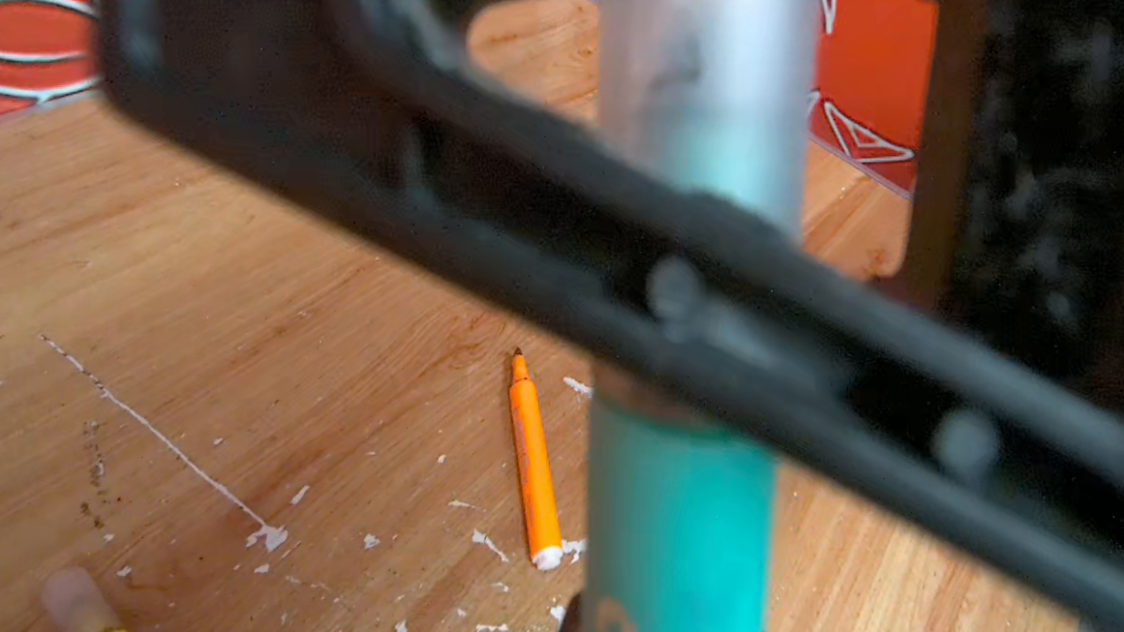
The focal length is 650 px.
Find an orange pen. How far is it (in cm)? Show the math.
Pixel: (528, 425)
Opposite edges: (515, 348), (549, 569)
Size in pixels = √((549 - 515)² + (569 - 348)²) = 224 px
Real size ≈ 12.1 cm
Depth = focal length · real size / size in pixels = 650 · 12.1 / 224 = 35.1 cm
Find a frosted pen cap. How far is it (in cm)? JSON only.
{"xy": [82, 615], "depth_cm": 26.5}
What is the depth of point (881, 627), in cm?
34.3
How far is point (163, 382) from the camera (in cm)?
34.8
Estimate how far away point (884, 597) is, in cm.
35.4
